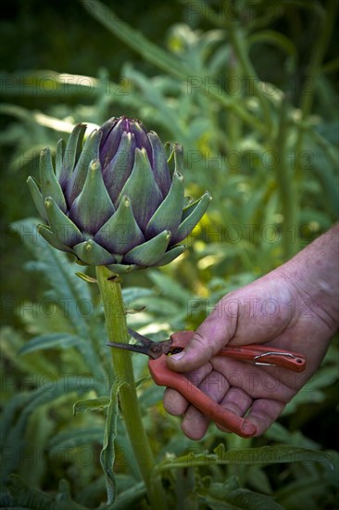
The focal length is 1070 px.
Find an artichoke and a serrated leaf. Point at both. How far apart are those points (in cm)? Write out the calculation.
Artichoke: at (115, 197), depth: about 89.8 cm
Serrated leaf: at (110, 443), depth: about 90.4 cm
Gap in the image plane: about 20.7 cm
Depth gap = 90.4 - 89.8 = 0.6 cm
Total distance = sqrt(gap in the image plane^2 + depth gap^2) = sqrt(20.7^2 + 0.6^2) = 20.7 cm
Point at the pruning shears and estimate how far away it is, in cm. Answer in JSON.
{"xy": [191, 388], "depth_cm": 99.1}
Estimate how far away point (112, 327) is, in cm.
97.5
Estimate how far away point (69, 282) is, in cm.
114.9
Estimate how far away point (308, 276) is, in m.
1.093
